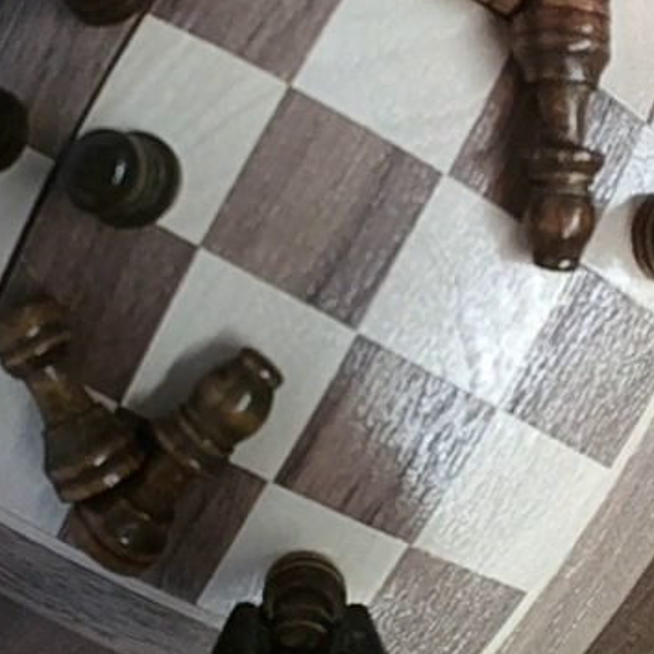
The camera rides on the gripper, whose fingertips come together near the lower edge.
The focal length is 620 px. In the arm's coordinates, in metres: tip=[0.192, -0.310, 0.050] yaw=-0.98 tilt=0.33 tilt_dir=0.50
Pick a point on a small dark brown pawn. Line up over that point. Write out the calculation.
Small dark brown pawn: pixel (303, 592)
Going straight down, the gripper lands at: (301, 632)
Error right in the picture ≈ 0.000 m
Error up in the picture ≈ 0.006 m
Picture right, in the arm's axes = (cos(yaw), sin(yaw)) = (cos(-0.98), sin(-0.98)) = (0.557, -0.830)
Picture up, in the arm's axes = (-sin(yaw), cos(yaw)) = (0.830, 0.557)
Move = error right * picture right + error up * picture up = 0.000 * (0.557, -0.830) + 0.006 * (0.830, 0.557) = (0.005, 0.003) m
Goal = tip + move = (0.192, -0.310) + (0.005, 0.003) = (0.197, -0.307) m
Distance to move = sqrt(0.005^2 + 0.003^2) = 0.006 m
Lined up before the move (within 0.02 m)? 0.006 < 0.02, so yes
